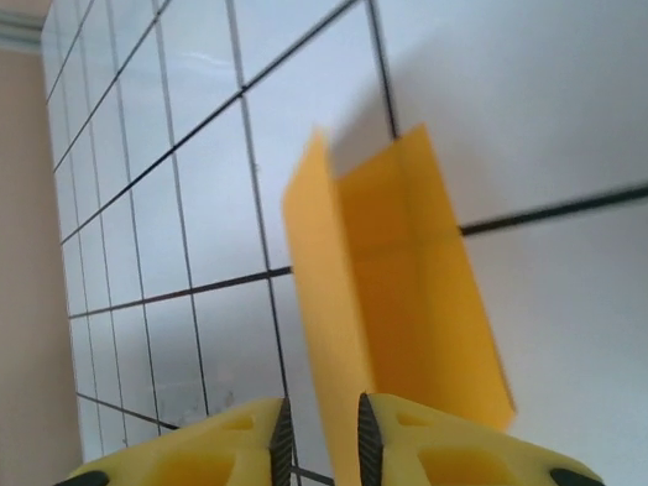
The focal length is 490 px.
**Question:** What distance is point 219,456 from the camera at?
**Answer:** Point 219,456 sits about 7.0 centimetres away.

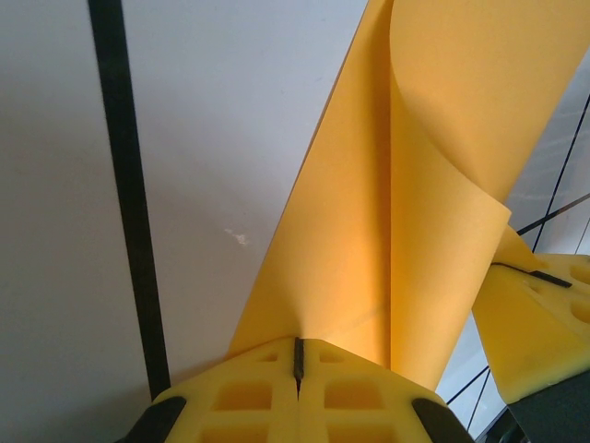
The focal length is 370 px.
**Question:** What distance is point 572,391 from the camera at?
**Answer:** Point 572,391 sits about 9.9 centimetres away.

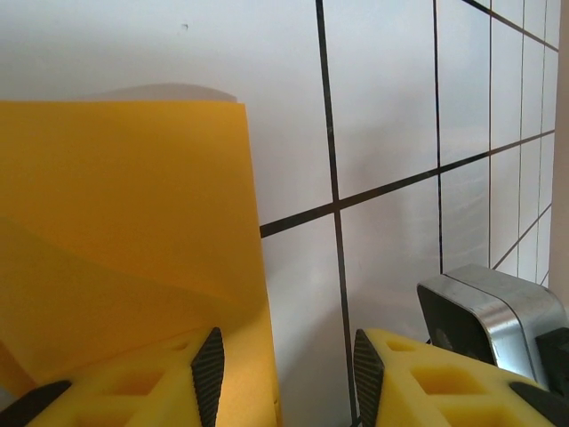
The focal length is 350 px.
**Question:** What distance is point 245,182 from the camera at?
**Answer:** Point 245,182 sits about 9.9 centimetres away.

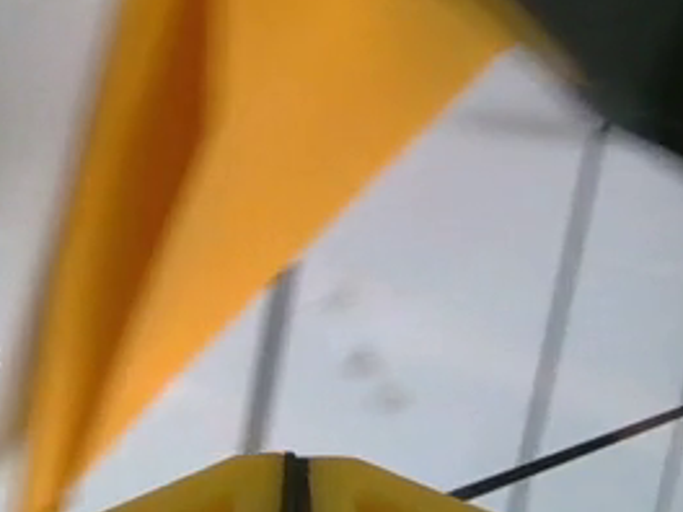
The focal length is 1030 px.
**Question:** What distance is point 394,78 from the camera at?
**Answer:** Point 394,78 sits about 17.2 centimetres away.

